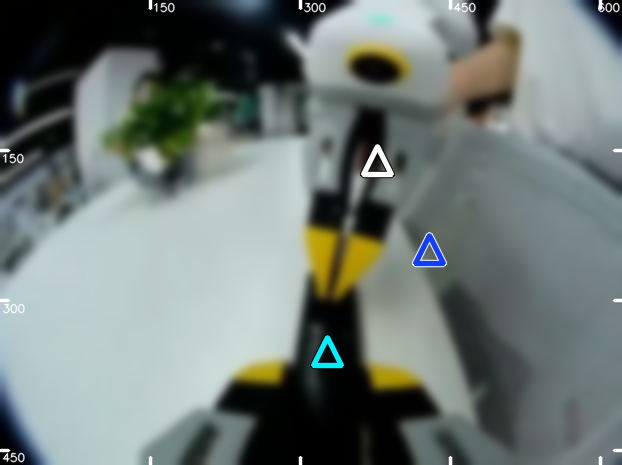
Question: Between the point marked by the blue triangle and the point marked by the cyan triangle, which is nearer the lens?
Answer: The point marked by the cyan triangle.

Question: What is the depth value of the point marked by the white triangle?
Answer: About 13.0 centimetres.

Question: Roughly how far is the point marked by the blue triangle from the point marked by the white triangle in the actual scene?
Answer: About 17.0 centimetres.

